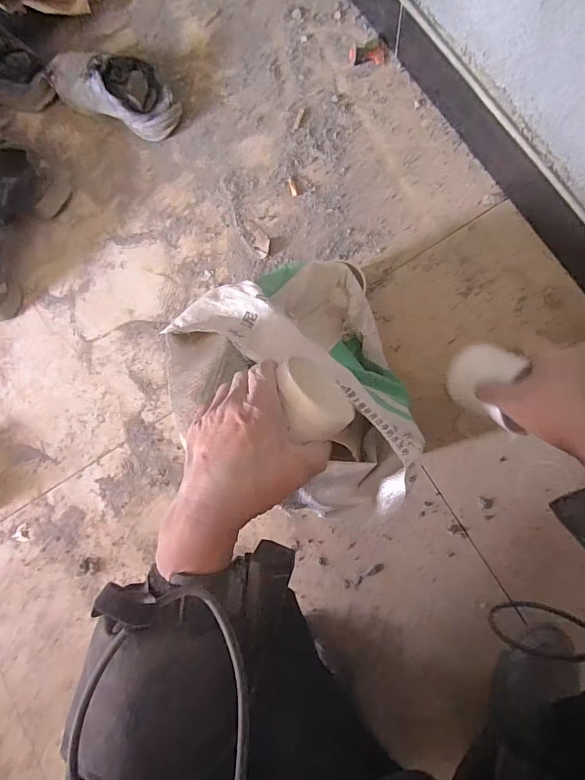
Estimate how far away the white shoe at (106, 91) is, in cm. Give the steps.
Edge pixels: (51, 60), (181, 119)
Actual span across the view ≈ 25.5 cm
Span in pixels = √((181 - 51)² + (119 - 60)²) = 143 px
Focal length ≈ 410 px
Distance from the camera = focal length × actual span / span in pixels = 410 × 25.5 / 143 = 73.1 cm
